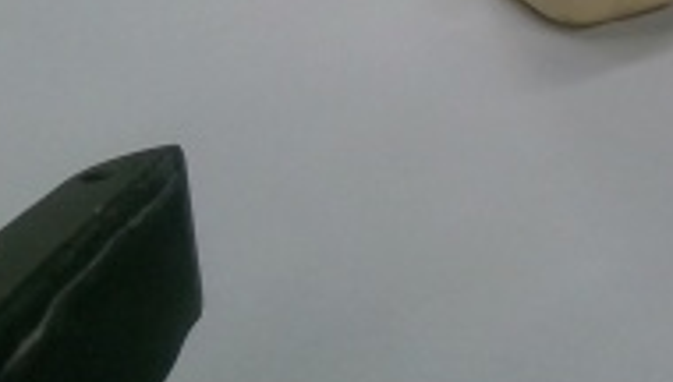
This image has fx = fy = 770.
The spot at pixel (x=214, y=267): more than 300 mm from the lens or not? Format: JSON
Answer: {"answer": false}
Do you think the spot at pixel (x=490, y=373) or the spot at pixel (x=278, y=37) is closer to the camera? Format: JSON
Answer: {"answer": "spot at pixel (x=490, y=373)"}
is the camera less than 130 mm away from the spot at pixel (x=217, y=330)
Format: JSON
Answer: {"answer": false}
I need the actual distance from the spot at pixel (x=193, y=86) to the spot at pixel (x=217, y=330), not the on-screen one. Answer in millimeters. Format: JSON
Answer: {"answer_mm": 117}
The spot at pixel (x=193, y=86) is how far from the camera? Answer in millimeters. Format: JSON
Answer: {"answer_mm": 299}
Let me know the depth of the spot at pixel (x=533, y=281). Answer in millimeters. Format: JSON
Answer: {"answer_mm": 213}
The spot at pixel (x=214, y=267) and the spot at pixel (x=490, y=373): distance? Answer in millimeters. Format: JSON
Answer: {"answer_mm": 84}
How far away from the viewer does the spot at pixel (x=582, y=291) sit? Answer in millimeters. Format: JSON
Answer: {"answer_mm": 209}
